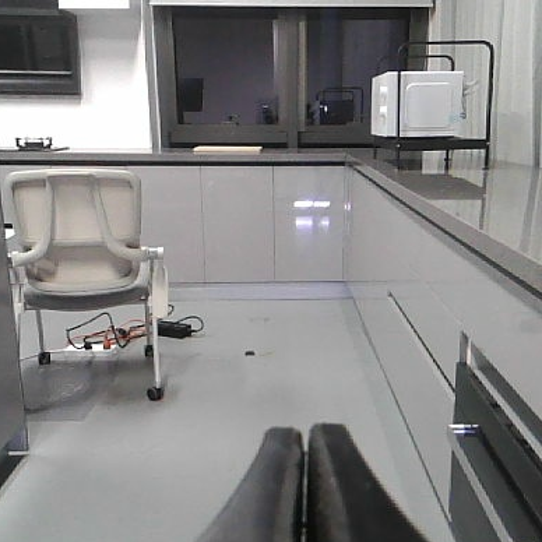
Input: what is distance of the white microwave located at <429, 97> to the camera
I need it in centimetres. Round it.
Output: Roughly 269 cm.
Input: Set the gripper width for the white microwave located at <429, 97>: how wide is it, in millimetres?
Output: Roughly 239 mm.
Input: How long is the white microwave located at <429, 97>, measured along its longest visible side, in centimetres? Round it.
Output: Roughly 37 cm.
